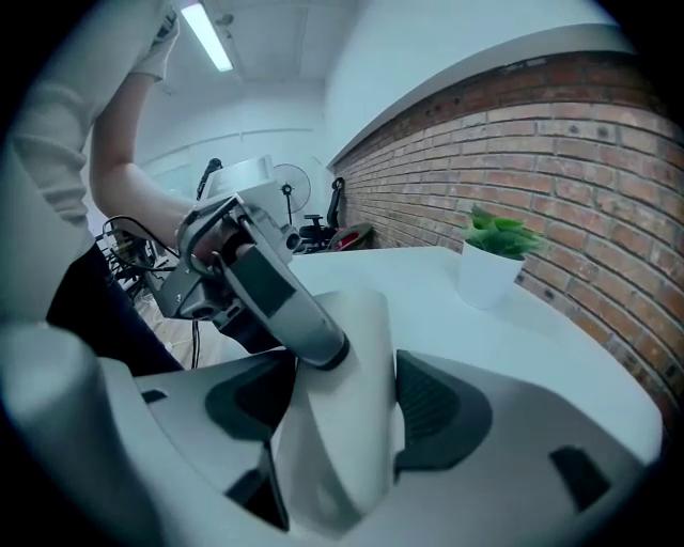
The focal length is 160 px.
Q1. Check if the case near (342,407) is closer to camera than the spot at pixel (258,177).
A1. yes

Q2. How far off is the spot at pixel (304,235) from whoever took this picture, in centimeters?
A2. 234.5cm

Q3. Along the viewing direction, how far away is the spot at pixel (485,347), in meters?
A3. 0.159m

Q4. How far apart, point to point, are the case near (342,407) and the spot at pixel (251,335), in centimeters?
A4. 9.8cm

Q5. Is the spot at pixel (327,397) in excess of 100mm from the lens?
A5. no

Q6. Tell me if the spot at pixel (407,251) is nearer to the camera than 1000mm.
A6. yes

